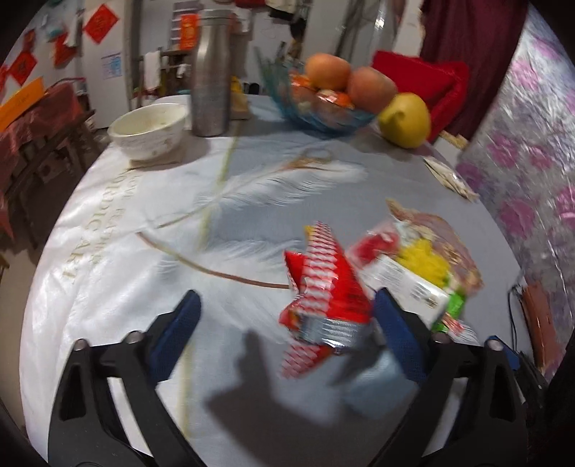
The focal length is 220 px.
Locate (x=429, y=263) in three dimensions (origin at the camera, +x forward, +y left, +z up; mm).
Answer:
(133, -100, -24)

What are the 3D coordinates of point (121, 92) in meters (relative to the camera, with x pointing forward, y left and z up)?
(1.334, 1.576, 1.301)

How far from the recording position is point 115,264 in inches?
6.12

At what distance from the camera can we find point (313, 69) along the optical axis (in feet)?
1.01

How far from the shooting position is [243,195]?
233mm

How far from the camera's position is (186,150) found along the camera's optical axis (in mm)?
282

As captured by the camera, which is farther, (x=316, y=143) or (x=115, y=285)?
(x=316, y=143)

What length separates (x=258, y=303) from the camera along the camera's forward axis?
166 millimetres

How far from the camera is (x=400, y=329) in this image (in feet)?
0.25

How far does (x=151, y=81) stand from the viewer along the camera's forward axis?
1246mm

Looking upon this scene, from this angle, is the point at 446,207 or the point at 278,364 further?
the point at 446,207

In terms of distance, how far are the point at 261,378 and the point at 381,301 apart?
98 millimetres

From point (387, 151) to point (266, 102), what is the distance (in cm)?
30.0

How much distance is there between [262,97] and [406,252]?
1.676ft

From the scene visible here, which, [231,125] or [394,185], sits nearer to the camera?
[394,185]

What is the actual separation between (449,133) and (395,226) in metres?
0.77

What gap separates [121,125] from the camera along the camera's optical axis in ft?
0.74

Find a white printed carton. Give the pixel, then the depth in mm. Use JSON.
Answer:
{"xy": [410, 284], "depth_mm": 120}
